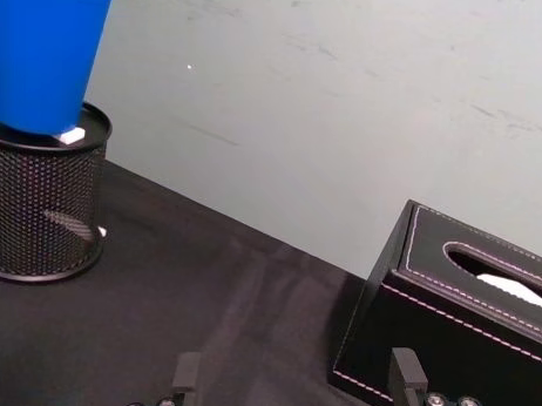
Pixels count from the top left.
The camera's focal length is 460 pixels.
Q1. Does pixel (175, 14) or pixel (508, 364) sit farther from the camera?
A1. pixel (175, 14)

Q2. Which is closer to the camera if you compare pixel (337, 54) and pixel (110, 76)?
A2. pixel (337, 54)

Q3. Of the two, pixel (20, 238) and pixel (331, 203), which one is farther back?
A3. pixel (331, 203)

Q4. Pixel (508, 364) from pixel (337, 54), distance? A rough figure will do.
A4. about 504 mm

Q5. For this image, determine the depth of pixel (352, 119). A rough figure will do.
A5. about 682 mm

